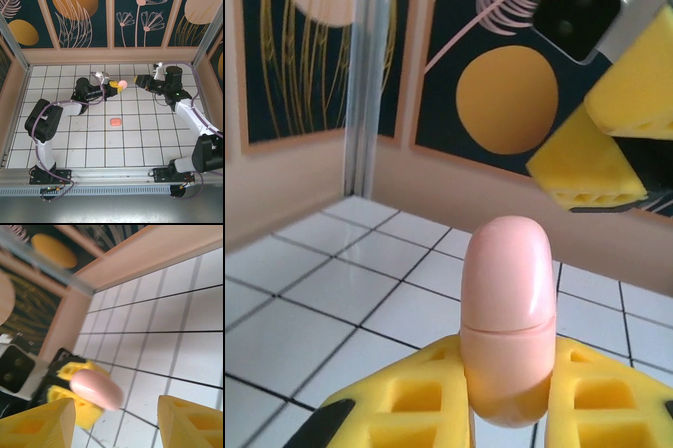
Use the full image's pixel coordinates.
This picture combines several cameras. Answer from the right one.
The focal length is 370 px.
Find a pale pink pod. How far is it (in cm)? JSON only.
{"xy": [507, 299], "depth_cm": 7.1}
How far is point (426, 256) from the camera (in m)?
0.549
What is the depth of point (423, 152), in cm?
69.4
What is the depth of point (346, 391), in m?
0.064
